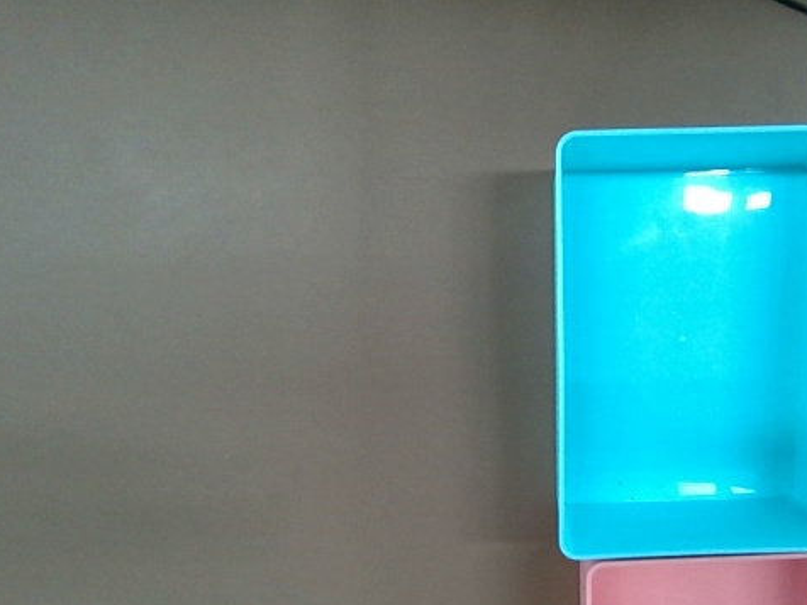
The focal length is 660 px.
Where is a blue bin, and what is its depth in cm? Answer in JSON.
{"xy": [723, 249], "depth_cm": 56.8}
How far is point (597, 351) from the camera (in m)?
0.583
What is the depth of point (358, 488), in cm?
60.1
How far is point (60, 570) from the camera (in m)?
0.611
